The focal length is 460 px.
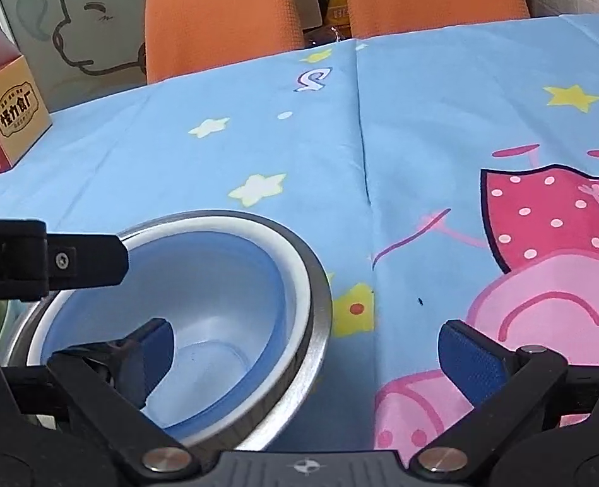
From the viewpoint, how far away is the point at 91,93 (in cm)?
160.5

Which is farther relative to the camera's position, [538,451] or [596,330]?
[596,330]

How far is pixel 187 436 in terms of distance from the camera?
0.113m

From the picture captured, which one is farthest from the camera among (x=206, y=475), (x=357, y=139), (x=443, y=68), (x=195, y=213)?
(x=443, y=68)

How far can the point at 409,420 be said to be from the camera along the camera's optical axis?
0.160 m

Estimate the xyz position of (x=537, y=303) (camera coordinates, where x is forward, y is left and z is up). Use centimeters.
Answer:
(18.4, -10.2, -2.7)

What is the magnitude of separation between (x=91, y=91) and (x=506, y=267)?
5.746 feet

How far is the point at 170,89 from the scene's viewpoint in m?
0.532

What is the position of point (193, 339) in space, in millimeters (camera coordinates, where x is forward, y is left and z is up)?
(216, 50, -45)

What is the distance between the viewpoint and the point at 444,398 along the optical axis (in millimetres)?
164

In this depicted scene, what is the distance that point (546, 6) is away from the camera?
37.70 inches

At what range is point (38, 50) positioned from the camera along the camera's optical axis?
1503 mm

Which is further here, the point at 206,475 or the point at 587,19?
the point at 587,19

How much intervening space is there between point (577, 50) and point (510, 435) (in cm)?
44.4

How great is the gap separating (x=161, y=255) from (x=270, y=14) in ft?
2.603

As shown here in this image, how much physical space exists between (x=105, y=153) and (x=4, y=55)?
254mm

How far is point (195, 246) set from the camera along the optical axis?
0.203 meters

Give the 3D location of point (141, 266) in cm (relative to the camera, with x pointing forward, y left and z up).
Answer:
(20.6, 7.2, -1.1)

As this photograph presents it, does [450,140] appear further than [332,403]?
Yes

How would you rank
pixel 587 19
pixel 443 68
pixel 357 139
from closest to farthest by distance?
pixel 357 139 → pixel 443 68 → pixel 587 19

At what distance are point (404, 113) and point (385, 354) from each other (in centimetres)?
21.9

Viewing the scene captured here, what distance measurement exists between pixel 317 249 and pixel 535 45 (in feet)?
1.094

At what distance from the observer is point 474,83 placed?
35.9 cm
